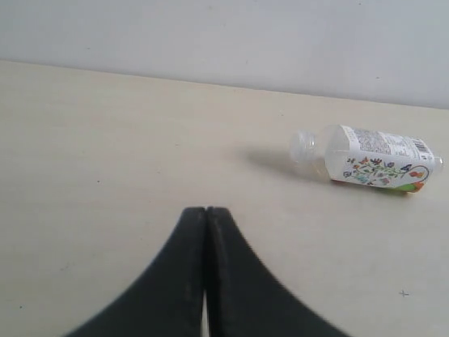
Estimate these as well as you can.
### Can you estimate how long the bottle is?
I make the bottle about 18.3cm.

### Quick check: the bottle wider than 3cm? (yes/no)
yes

